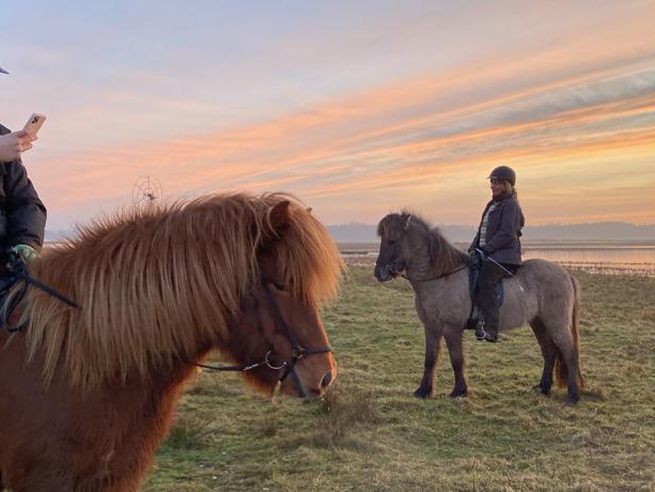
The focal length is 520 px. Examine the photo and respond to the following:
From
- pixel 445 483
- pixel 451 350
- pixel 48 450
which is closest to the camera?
pixel 48 450

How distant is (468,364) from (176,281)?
828 centimetres

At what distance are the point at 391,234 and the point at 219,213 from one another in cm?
602

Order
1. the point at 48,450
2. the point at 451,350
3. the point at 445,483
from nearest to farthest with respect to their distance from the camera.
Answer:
the point at 48,450, the point at 445,483, the point at 451,350

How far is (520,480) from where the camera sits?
15.4 ft

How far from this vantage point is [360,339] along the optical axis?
11.4 m

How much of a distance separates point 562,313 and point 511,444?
263 cm

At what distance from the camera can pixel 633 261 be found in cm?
5252

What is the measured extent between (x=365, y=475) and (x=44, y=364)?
3588mm

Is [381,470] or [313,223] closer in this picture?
[313,223]

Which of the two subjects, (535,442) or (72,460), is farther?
(535,442)

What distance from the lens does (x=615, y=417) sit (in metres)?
6.49

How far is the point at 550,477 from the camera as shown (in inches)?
190

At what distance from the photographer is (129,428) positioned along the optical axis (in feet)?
7.10

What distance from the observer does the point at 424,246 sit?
7954mm

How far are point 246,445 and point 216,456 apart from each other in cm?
38

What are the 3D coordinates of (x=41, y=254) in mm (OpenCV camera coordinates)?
(-1331, 37, 2406)

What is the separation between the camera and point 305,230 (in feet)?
7.17

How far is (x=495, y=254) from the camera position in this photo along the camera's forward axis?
760cm

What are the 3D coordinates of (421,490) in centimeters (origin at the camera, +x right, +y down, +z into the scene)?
(83, 216, 454)

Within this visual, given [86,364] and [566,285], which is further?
[566,285]

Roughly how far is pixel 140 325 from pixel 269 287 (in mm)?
548

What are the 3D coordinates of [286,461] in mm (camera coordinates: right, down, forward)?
(-407, 2160, 5175)
